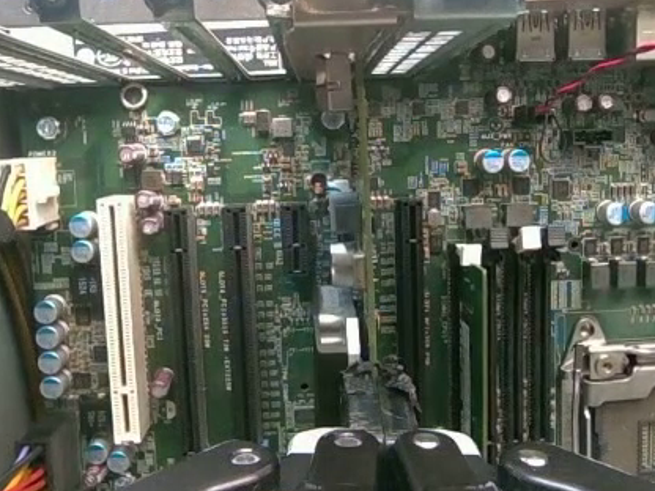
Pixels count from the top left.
the point at (340,178) z distance from camera:
22.1 cm
range to the point at (559,120):
21.9 cm
distance camera to the point at (123,260):
21.3 cm
the point at (613,92) z-depth:
21.6 cm
the point at (203,378) distance to camera:
23.1 cm
sensor-to-point at (613,460) distance:
23.8 cm
the point at (381,348) z-depth:
23.2 cm
